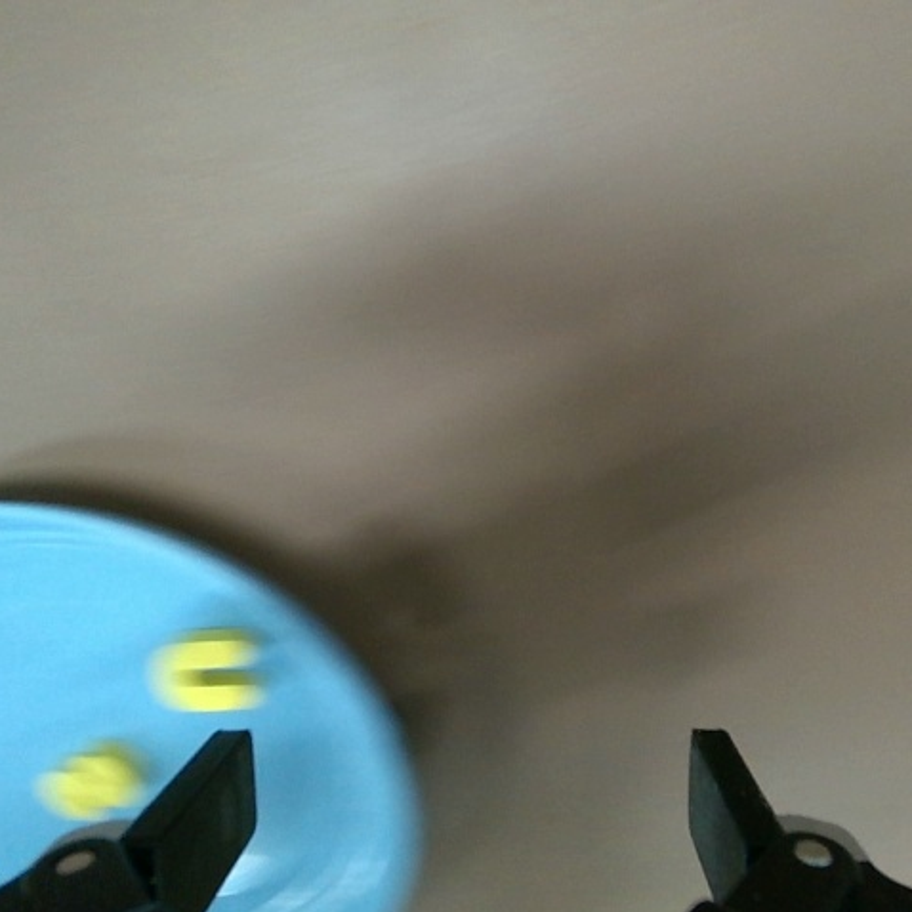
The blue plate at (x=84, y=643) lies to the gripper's left.
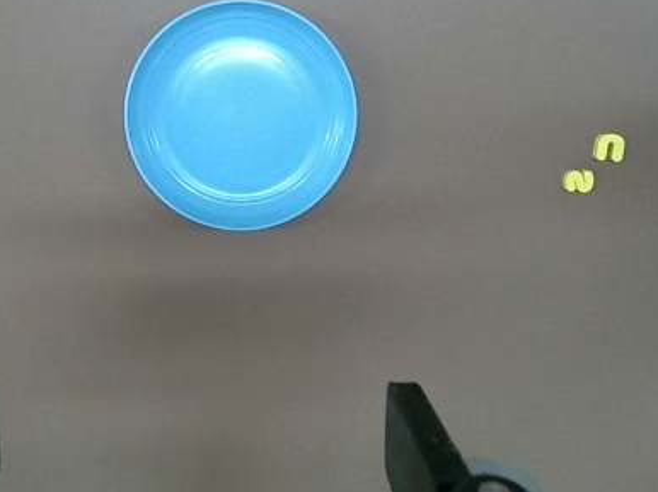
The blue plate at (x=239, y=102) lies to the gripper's right.
